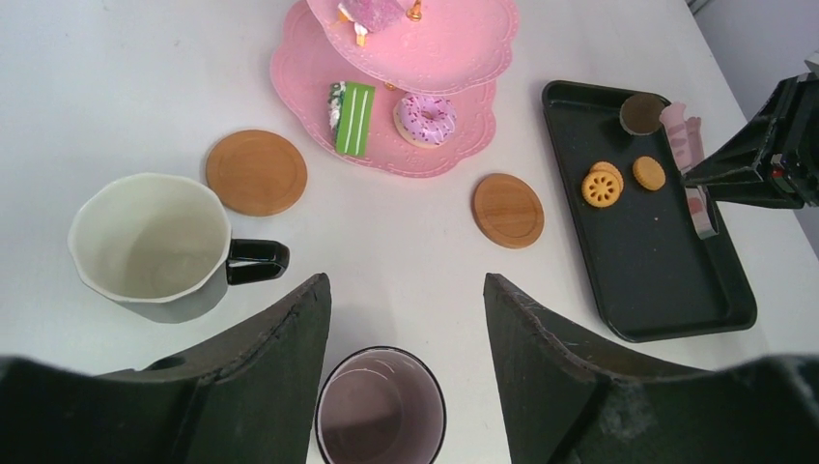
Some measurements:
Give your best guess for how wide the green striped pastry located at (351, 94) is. Around 4 cm
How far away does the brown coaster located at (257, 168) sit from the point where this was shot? Around 39 cm
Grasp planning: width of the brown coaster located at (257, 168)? Around 9 cm
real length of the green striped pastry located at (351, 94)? Around 7 cm
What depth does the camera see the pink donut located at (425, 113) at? Around 45 cm
